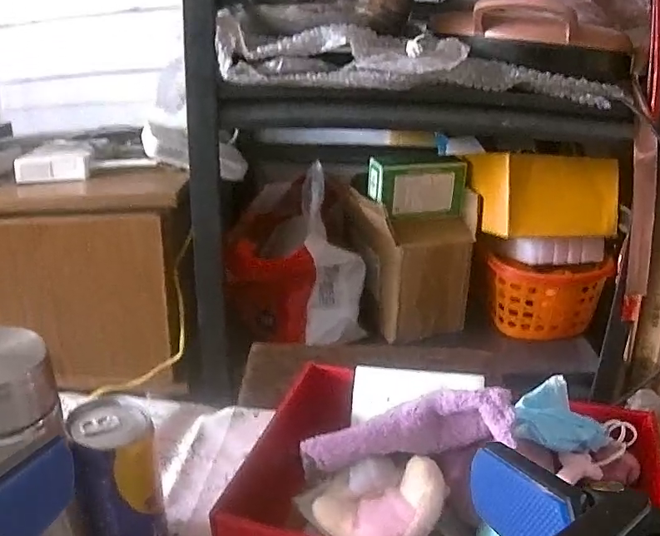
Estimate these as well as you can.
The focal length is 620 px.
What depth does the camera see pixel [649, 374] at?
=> About 32.5 inches
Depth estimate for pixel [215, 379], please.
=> About 31.8 inches
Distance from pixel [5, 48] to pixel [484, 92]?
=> About 31.6 inches
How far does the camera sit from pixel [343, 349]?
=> About 26.7 inches
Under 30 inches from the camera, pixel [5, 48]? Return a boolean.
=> False
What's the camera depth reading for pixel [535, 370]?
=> About 33.7 inches
